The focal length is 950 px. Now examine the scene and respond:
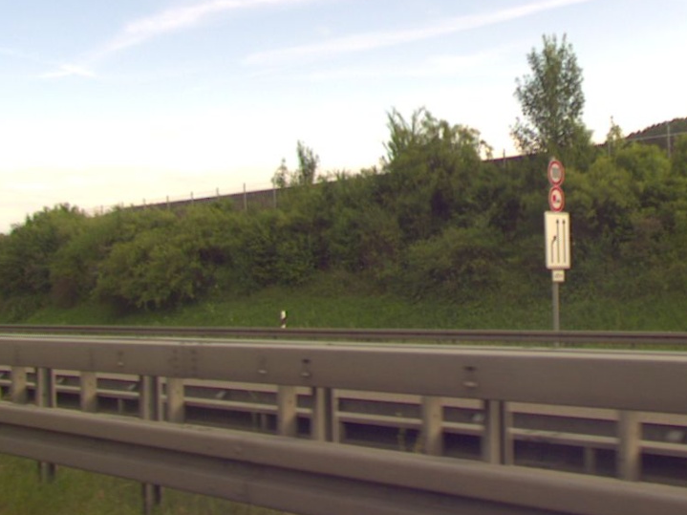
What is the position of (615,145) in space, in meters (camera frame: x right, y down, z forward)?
(9.86, -3.94, 33.83)

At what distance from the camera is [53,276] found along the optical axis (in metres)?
53.0

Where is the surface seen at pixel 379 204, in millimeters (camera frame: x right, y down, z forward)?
(1633, -2163, 40997)

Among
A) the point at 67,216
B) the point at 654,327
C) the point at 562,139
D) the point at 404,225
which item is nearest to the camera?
the point at 654,327

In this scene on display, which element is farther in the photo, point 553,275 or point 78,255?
point 78,255

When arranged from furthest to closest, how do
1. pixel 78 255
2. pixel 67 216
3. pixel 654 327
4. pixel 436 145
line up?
pixel 67 216
pixel 78 255
pixel 436 145
pixel 654 327

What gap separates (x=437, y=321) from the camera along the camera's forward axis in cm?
3361

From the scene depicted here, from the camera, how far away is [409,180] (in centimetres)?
3905

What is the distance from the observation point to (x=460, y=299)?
111ft

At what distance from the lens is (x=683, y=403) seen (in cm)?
307

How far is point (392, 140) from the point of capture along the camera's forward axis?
42947mm

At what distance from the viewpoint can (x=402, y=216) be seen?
38.1m

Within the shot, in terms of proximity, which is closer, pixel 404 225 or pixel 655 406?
pixel 655 406

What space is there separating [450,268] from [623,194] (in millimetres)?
7067

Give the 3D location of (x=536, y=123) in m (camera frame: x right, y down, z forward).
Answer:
(7.72, -5.17, 37.53)

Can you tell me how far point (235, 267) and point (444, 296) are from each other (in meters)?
11.8

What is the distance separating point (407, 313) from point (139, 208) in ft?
95.7

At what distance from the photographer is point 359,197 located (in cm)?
4012

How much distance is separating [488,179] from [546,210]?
480cm

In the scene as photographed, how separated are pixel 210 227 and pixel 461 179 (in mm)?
12899

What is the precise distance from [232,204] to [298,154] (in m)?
4.46

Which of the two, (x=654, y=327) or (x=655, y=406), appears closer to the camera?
(x=655, y=406)

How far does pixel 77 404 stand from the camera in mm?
8894
